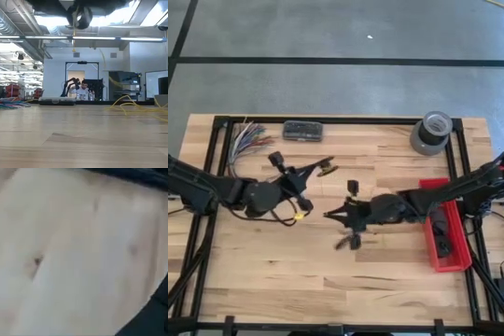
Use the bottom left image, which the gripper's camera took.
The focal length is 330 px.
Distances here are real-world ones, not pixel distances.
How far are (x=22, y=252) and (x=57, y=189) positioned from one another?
4.84 inches

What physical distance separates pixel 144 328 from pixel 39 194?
0.411 m

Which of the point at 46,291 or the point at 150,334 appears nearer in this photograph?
the point at 150,334

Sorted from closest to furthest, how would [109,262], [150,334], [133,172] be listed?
[150,334]
[109,262]
[133,172]

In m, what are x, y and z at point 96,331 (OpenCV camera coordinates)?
(0.014, 0.075, 0.332)

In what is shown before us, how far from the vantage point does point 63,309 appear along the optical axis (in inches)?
13.59

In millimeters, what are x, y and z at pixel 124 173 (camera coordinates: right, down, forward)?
(62, -121, 509)

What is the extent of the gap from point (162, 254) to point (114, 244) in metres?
0.062

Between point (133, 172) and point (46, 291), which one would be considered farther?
point (133, 172)

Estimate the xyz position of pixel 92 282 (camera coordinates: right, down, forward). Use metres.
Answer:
(0.011, 0.032, 0.371)

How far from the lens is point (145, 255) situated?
0.408 meters

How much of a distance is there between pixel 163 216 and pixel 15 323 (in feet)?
0.803

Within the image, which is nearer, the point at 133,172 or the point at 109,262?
the point at 109,262

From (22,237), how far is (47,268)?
0.174ft

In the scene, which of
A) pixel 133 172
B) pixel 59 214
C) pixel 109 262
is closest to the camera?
pixel 109 262

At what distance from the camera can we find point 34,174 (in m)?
0.482

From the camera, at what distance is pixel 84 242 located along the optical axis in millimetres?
409

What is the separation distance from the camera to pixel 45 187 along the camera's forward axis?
0.468 metres

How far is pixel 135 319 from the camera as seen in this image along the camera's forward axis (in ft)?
0.218

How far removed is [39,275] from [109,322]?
88 millimetres

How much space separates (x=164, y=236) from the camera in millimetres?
436

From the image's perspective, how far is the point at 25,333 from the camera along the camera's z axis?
32.4cm

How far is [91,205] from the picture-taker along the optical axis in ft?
1.497
